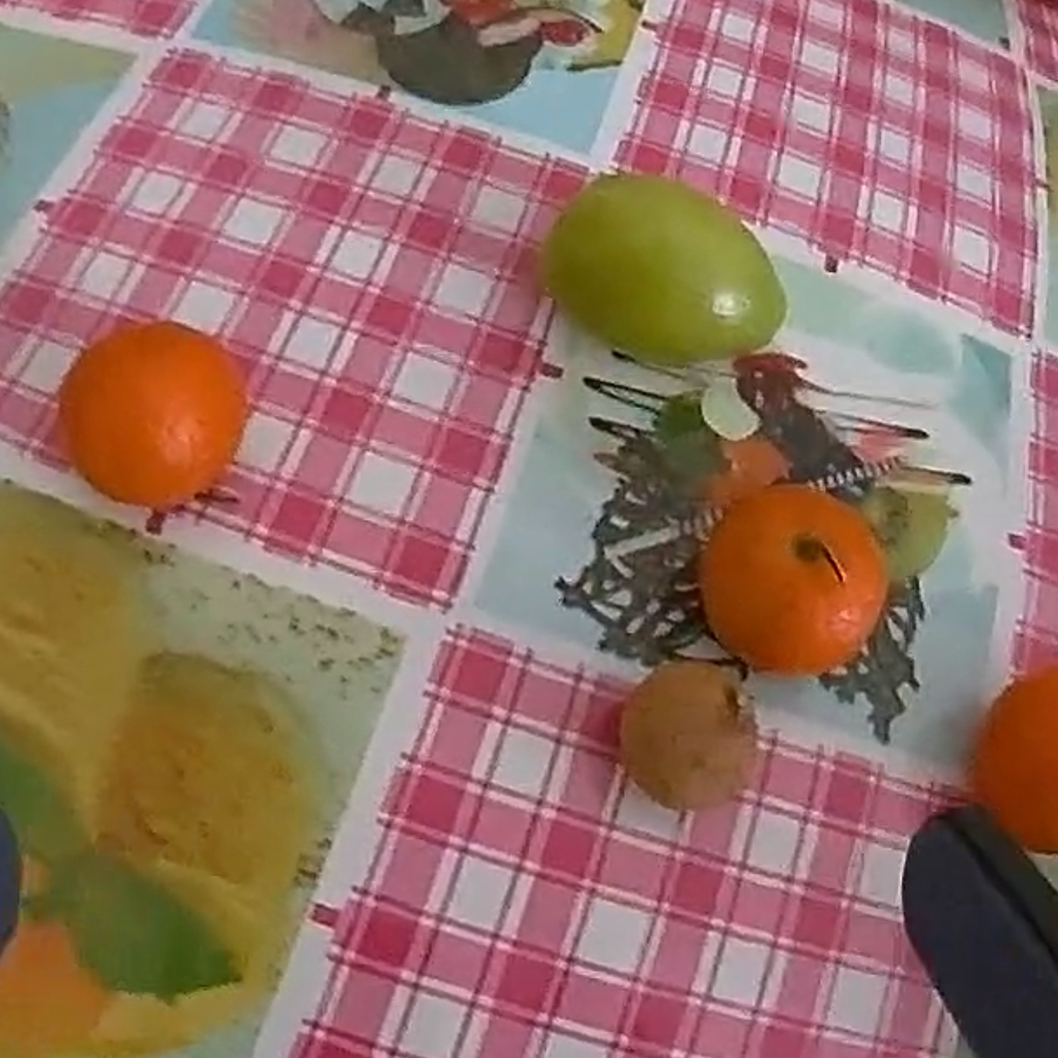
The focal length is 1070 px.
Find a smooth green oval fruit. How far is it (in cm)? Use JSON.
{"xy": [661, 271], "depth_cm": 21.1}
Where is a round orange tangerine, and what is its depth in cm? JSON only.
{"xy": [153, 413], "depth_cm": 18.7}
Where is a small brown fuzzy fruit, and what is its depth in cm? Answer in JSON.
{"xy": [687, 739], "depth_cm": 17.8}
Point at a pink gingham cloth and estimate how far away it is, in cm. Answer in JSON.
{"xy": [297, 245], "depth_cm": 23.9}
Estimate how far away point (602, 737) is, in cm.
19.8
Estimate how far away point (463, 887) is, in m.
0.18
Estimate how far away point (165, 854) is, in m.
0.18
